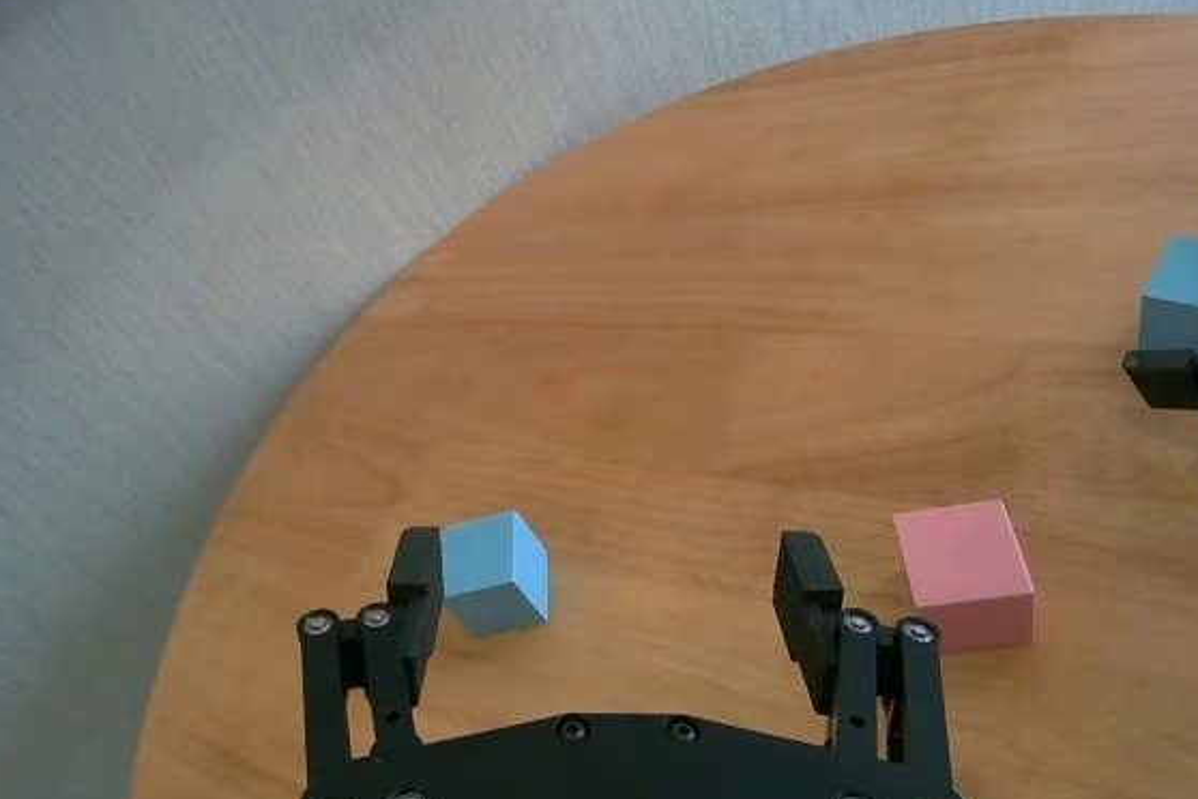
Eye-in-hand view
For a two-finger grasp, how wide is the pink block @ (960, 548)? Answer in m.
0.030 m.
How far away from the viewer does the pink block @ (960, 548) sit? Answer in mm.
234 mm.
